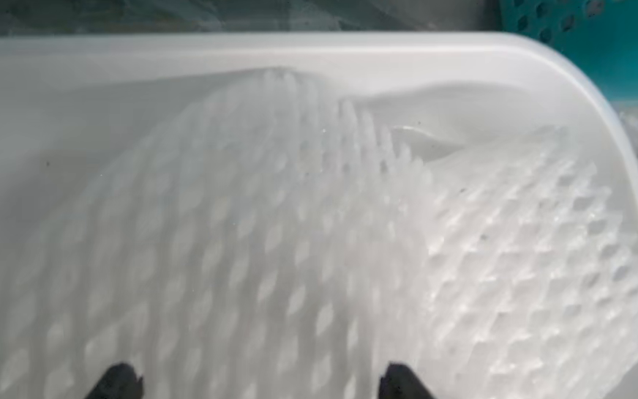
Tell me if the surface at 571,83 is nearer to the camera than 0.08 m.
No

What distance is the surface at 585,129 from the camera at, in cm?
About 17.2 cm from the camera.

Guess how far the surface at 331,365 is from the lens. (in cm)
Approximately 11.9 cm.

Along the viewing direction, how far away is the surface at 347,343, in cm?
12.2 cm from the camera.

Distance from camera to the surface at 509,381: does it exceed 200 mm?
No

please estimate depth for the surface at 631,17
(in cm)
The depth is 16.1 cm.

